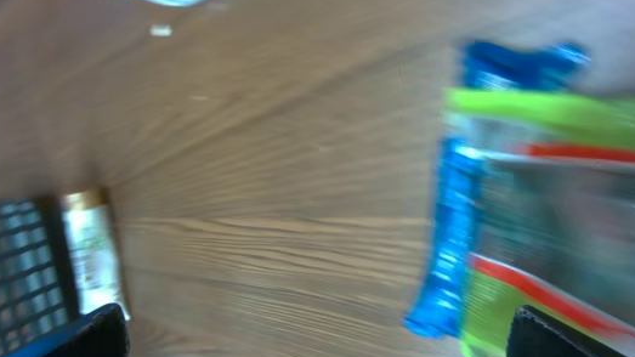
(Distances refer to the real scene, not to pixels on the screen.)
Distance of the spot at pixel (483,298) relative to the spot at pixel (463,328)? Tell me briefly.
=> Estimated: 29 mm.
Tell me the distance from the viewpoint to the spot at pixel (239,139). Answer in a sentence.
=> I'd say 375 mm.
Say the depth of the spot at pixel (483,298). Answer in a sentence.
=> The spot at pixel (483,298) sits about 249 mm away.
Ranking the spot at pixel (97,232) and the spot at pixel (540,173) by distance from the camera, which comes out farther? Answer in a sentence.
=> The spot at pixel (97,232) is deeper.
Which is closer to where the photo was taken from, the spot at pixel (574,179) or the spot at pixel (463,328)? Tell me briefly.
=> The spot at pixel (574,179), it seems.
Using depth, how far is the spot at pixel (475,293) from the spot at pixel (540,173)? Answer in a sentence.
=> I'd say 85 mm.
